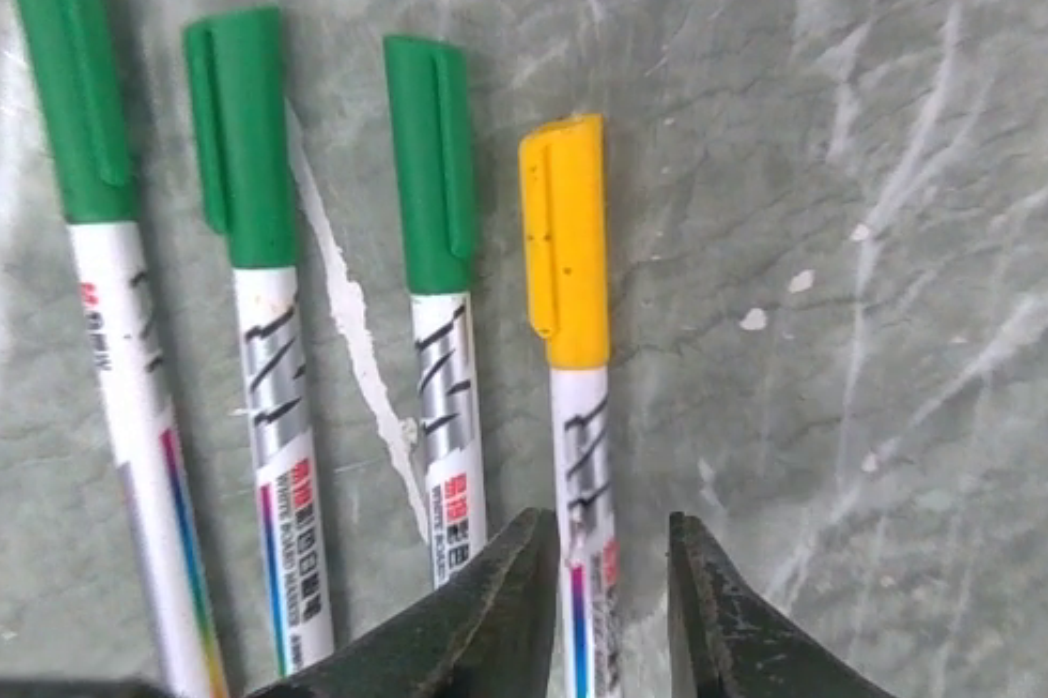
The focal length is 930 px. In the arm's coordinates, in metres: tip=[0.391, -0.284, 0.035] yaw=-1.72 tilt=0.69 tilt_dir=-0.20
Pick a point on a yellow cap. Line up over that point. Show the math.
Yellow cap: at (563, 146)
Where the gripper would land: (614, 495)
Error right in the picture ≈ -0.008 m
Error up in the picture ≈ 0.059 m
Picture right, in the arm's axes = (cos(yaw), sin(yaw)) = (cos(-1.72), sin(-1.72)) = (-0.149, -0.989)
Picture up, in the arm's axes = (-sin(yaw), cos(yaw)) = (0.989, -0.149)
Move = error right * picture right + error up * picture up = -0.008 * (-0.149, -0.989) + 0.059 * (0.989, -0.149) = (0.060, -0.001) m
Target = tip + move = (0.391, -0.284) + (0.060, -0.001) = (0.451, -0.285) m
Distance to move = sqrt(0.060^2 + (-0.001)^2) = 0.060 m
Lined up before the move (within 0.02 m)? 0.060 >= 0.02, so no
